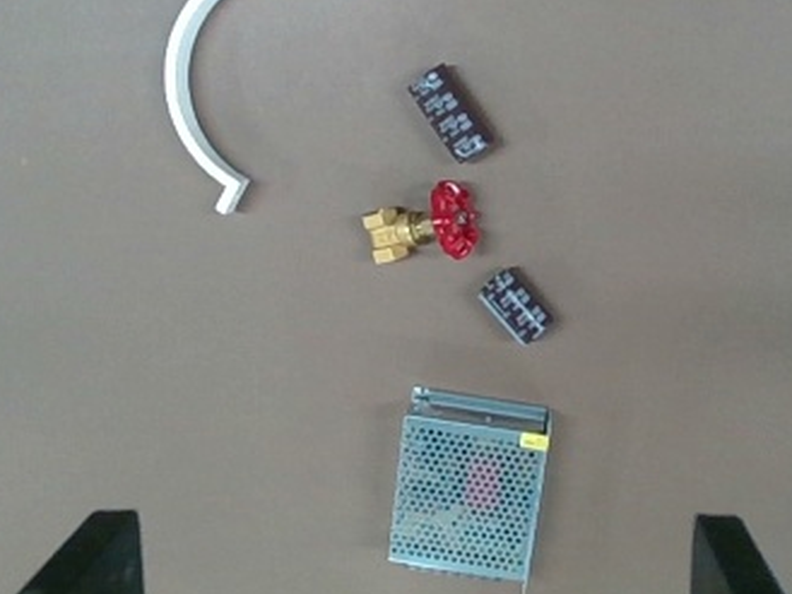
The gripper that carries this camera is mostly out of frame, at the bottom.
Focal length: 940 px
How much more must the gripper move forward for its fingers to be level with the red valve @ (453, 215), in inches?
Roughly 17.4 in ahead of the tips.
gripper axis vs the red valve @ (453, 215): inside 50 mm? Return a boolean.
True
